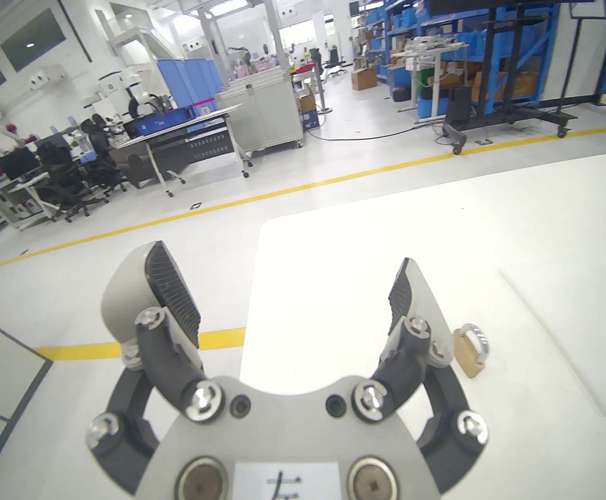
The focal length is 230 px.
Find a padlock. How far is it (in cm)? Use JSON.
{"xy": [468, 347], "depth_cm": 22.8}
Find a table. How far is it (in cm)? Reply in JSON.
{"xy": [521, 228], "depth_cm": 35.4}
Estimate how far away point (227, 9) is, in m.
2.560
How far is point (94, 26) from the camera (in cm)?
363.5
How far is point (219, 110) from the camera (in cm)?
247.7
